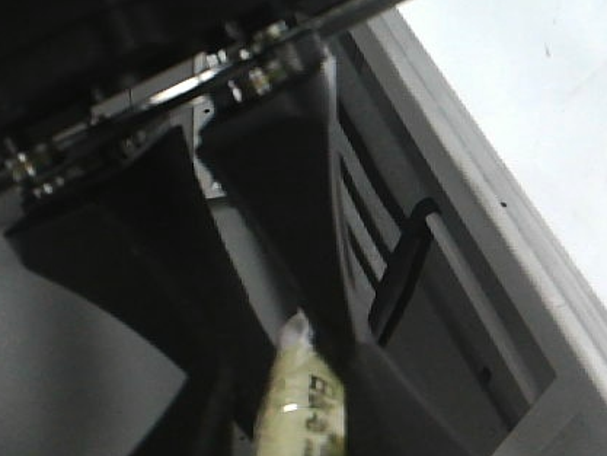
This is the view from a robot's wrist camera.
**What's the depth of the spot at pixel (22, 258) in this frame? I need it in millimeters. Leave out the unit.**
125

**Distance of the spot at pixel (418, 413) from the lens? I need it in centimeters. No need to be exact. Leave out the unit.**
9

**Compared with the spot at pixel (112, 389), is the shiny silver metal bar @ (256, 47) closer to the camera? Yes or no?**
Yes

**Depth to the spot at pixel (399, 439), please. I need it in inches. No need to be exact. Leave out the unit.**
3

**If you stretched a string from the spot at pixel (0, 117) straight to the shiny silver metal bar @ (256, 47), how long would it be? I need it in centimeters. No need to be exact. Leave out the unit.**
4

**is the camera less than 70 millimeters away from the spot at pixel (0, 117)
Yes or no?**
No

